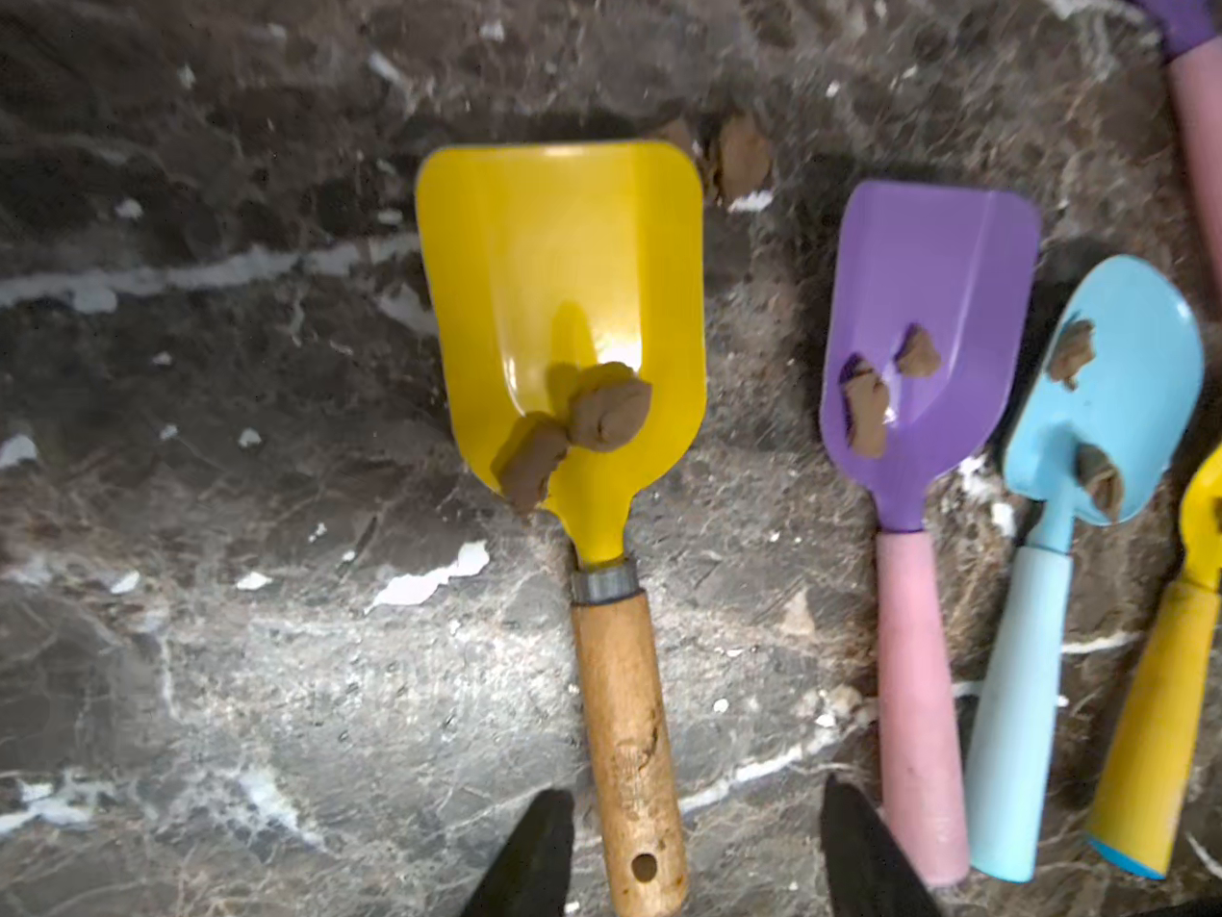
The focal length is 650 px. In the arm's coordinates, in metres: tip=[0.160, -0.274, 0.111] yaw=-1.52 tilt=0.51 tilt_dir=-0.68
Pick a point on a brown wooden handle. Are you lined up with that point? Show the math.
Brown wooden handle: at (623, 706)
Going straight down, the gripper lands at: (577, 620)
Gap right in the image ≈ 0.010 m
Gap up in the image ≈ -0.021 m
Image right, in the arm's axes = (cos(yaw), sin(yaw)) = (cos(-1.52), sin(-1.52)) = (0.051, -0.999)
Image up, in the arm's axes = (-sin(yaw), cos(yaw)) = (0.999, 0.051)
Move = gap right · image right + gap up · image up = 0.010 · (0.051, -0.999) + (-0.021) · (0.999, 0.051) = (-0.020, -0.011) m
New position = tip + move = (0.160, -0.274) + (-0.020, -0.011) = (0.140, -0.285) m
Distance to move = √((-0.020)² + (-0.011)²) = 0.023 m
Lined up (within 0.02 m)? 0.023 ≥ 0.02, so no
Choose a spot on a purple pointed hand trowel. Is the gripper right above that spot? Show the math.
Purple pointed hand trowel: at (938, 249)
Going straight down, the gripper lands at: (577, 620)
Gap right in the image ≈ 0.112 m
Gap up in the image ≈ 0.097 m
Image right, in the arm's axes = (cos(yaw), sin(yaw)) = (cos(-1.52), sin(-1.52)) = (0.051, -0.999)
Image up, in the arm's axes = (-sin(yaw), cos(yaw)) = (0.999, 0.051)
Move = gap right · image right + gap up · image up = 0.112 · (0.051, -0.999) + 0.097 · (0.999, 0.051) = (0.103, -0.107) m
New position = tip + move = (0.160, -0.274) + (0.103, -0.107) = (0.263, -0.381) m
Distance to move = √(0.103² + (-0.107)²) = 0.149 m
Lined up (within 0.02 m)? 0.149 ≥ 0.02, so no
